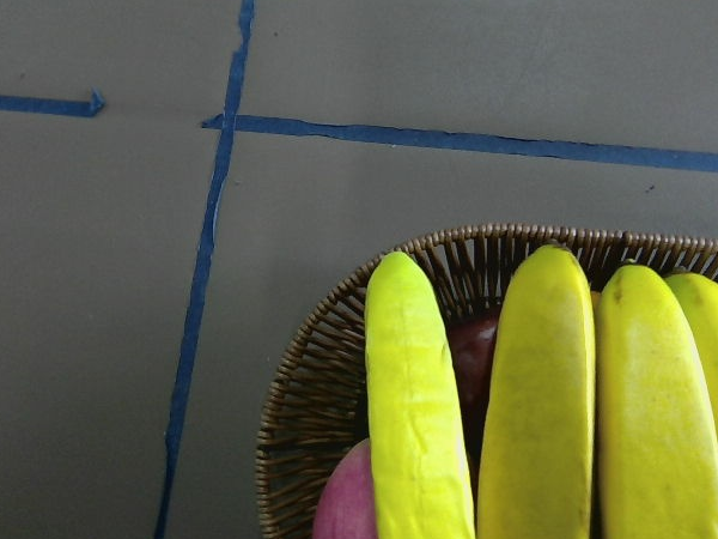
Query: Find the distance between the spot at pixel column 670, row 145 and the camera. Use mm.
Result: 296
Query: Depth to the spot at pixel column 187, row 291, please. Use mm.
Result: 331
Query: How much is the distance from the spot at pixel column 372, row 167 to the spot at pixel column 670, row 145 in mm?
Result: 161
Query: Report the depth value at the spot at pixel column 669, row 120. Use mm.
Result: 298
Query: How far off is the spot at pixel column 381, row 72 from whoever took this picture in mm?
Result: 326
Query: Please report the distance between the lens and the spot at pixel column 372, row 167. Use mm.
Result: 321
